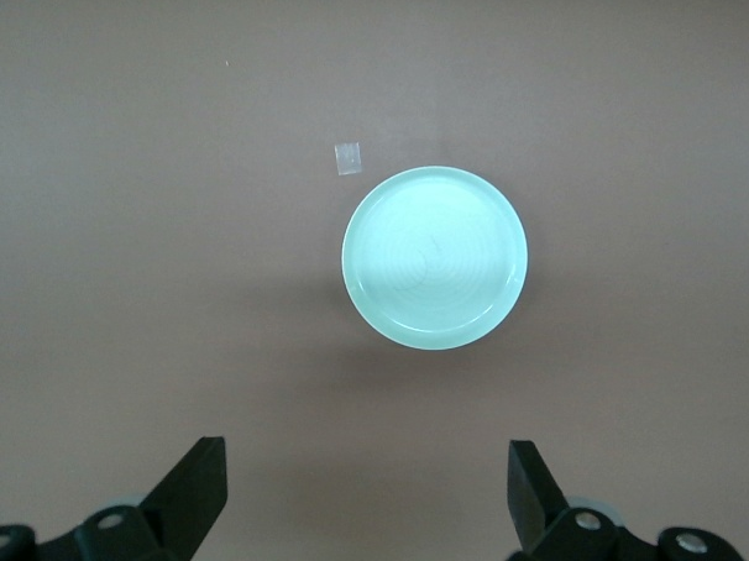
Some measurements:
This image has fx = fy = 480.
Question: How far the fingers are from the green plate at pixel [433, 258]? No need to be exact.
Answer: Looks like 0.34 metres.

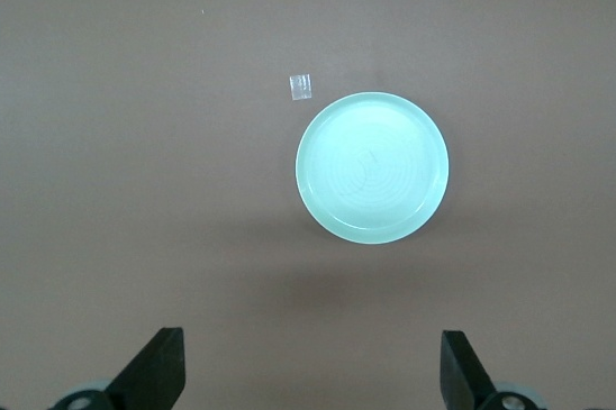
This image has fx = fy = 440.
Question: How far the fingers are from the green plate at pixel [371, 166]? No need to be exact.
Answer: Looks like 0.39 metres.

